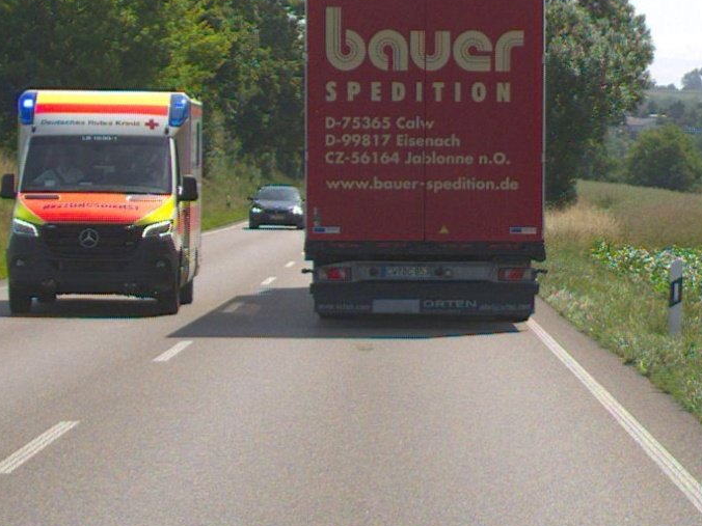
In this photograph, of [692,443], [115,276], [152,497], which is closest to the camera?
[152,497]

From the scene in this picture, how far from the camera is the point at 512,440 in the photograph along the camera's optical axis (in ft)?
69.9

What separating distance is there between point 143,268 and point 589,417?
19.0 m

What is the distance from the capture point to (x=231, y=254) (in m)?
47.1

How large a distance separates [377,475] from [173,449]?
2108 mm

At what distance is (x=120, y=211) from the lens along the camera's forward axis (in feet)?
139

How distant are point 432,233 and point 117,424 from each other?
49.1ft

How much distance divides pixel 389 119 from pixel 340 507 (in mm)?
20475

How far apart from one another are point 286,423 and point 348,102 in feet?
48.0

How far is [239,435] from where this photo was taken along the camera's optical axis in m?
21.4

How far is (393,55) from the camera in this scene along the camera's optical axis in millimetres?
36929

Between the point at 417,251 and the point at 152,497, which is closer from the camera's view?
the point at 152,497

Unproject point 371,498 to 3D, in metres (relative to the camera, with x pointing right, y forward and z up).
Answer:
(0.10, 17.25, -1.14)

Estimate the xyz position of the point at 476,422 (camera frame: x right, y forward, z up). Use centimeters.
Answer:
(80, 2264, -101)

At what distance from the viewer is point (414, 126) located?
121ft

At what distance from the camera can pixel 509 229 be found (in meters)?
36.8

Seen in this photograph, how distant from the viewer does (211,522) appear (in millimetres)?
16003

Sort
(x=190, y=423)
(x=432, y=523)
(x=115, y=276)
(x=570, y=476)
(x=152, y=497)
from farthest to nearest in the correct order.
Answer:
(x=115, y=276), (x=190, y=423), (x=570, y=476), (x=152, y=497), (x=432, y=523)

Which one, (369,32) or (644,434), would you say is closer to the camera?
(644,434)

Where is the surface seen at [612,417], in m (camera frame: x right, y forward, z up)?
(1.72, 23.42, -1.02)

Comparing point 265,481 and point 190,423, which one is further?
point 190,423

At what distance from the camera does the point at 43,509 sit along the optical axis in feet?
54.5

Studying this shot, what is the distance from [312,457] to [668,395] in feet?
21.8
